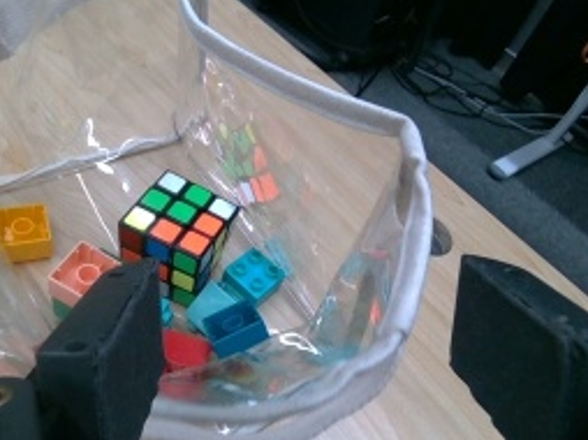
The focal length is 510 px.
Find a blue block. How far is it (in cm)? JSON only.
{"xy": [234, 327], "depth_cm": 29.6}
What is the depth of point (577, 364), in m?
0.07
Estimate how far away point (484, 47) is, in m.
2.15
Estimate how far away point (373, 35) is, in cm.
179.2
